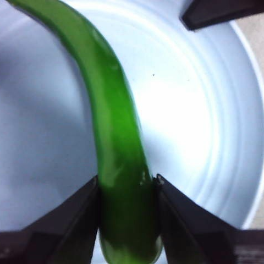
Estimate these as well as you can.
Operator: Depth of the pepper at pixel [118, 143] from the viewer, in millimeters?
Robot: approximately 119mm
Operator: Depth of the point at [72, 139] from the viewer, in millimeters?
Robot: approximately 189mm
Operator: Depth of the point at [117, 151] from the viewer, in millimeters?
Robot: approximately 118mm
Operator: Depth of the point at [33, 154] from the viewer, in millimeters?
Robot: approximately 184mm
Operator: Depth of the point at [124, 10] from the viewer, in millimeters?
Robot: approximately 187mm
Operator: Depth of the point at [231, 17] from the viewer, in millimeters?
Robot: approximately 167mm
